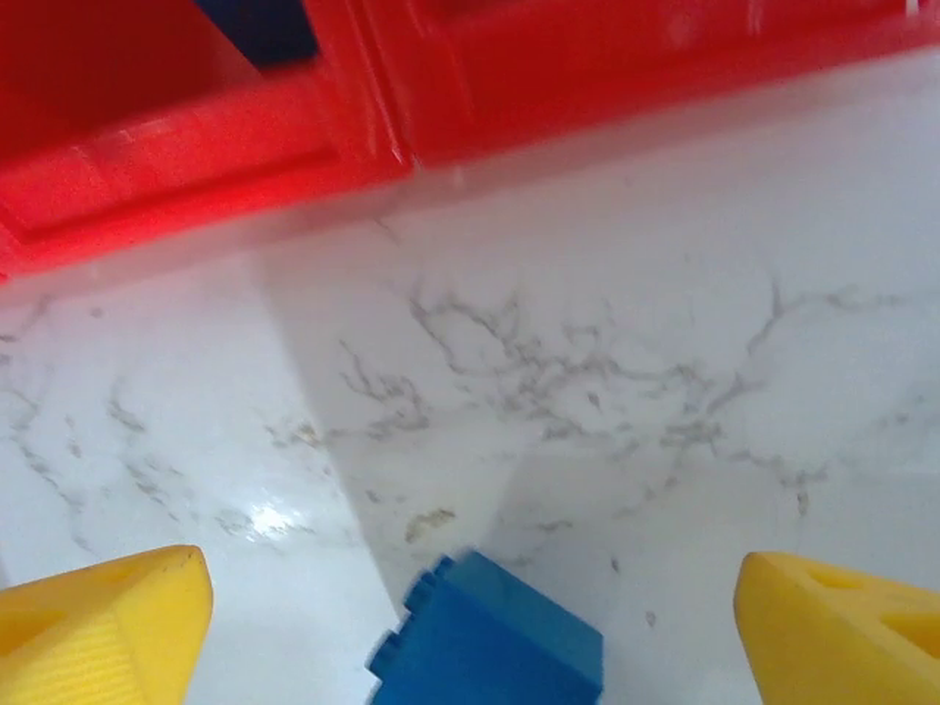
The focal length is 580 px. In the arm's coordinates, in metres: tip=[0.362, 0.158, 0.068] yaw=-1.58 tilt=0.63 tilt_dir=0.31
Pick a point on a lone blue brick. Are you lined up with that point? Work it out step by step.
Lone blue brick: at (492, 654)
Going straight down, the gripper lands at: (524, 534)
Error right in the picture ~ -0.003 m
Error up in the picture ~ -0.019 m
Picture right, in the arm's axes = (cos(yaw), sin(yaw)) = (cos(-1.58), sin(-1.58)) = (-0.009, -1.000)
Picture up, in the arm's axes = (-sin(yaw), cos(yaw)) = (1.000, -0.009)
Move = error right * picture right + error up * picture up = -0.003 * (-0.009, -1.000) + (-0.019) * (1.000, -0.009) = (-0.019, 0.003) m
Goal = tip + move = (0.362, 0.158) + (-0.019, 0.003) = (0.343, 0.161) m
Length of the move = sqrt((-0.019)**2 + 0.003**2) = 0.019 m
Lined up (within 0.02 m)? 0.019 < 0.02, so yes
